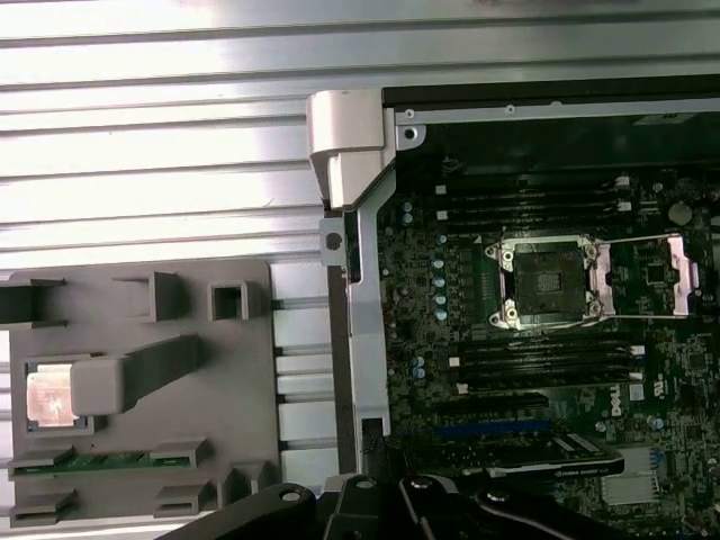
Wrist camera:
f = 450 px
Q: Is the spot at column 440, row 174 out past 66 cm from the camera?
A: no
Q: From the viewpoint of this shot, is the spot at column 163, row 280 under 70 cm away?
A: yes
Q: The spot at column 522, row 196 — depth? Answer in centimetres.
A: About 36.6 cm from the camera.
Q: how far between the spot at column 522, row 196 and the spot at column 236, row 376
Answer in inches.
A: ~11.0 in
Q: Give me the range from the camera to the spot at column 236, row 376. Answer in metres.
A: Depth: 0.372 m.
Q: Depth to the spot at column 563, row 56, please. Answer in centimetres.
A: It's roughly 38.7 cm from the lens.
